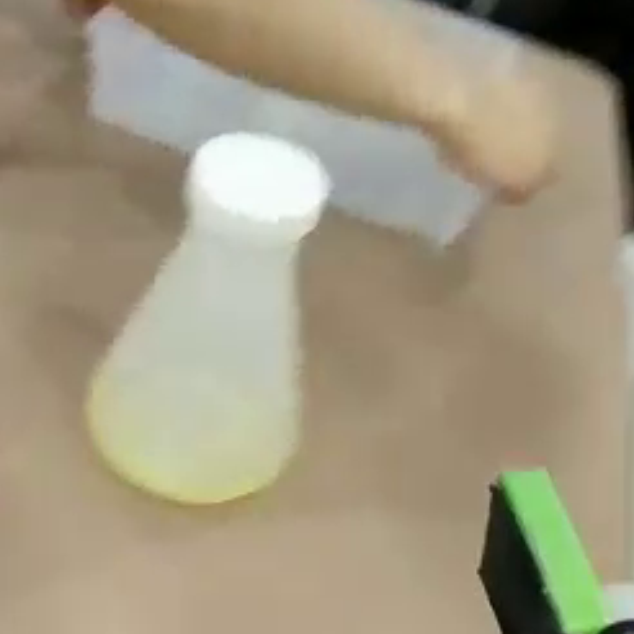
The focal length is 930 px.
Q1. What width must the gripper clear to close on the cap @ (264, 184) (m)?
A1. approximately 0.052 m

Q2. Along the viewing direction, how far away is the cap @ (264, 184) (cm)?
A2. approximately 35.1 cm

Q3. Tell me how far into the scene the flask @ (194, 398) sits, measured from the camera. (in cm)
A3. approximately 39.4 cm

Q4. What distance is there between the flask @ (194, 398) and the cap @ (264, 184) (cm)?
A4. approximately 10.2 cm

